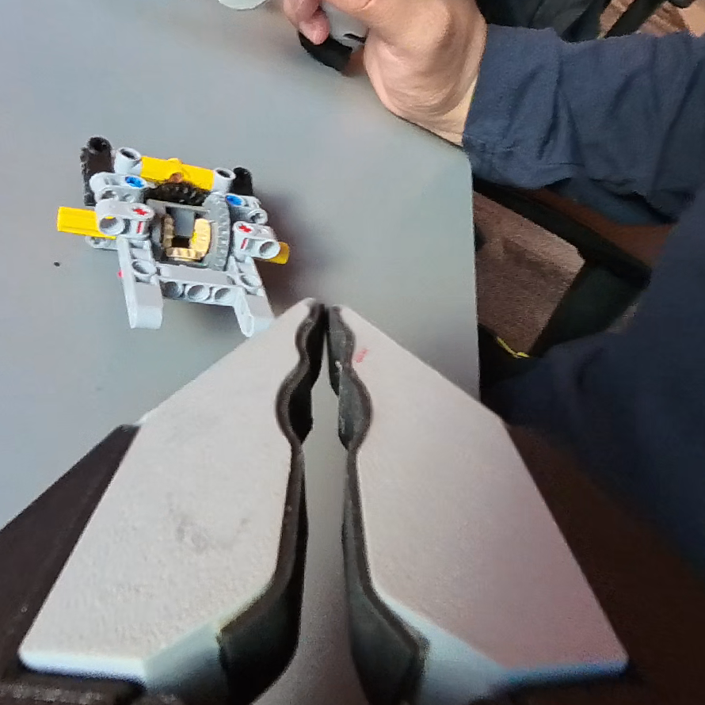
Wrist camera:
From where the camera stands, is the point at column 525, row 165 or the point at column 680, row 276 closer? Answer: the point at column 680, row 276
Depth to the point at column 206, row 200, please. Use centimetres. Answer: 20.6 centimetres
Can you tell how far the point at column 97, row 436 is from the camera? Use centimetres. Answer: 16.7 centimetres
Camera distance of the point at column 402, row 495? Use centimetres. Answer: 8.4 centimetres
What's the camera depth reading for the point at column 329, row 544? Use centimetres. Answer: 18.2 centimetres
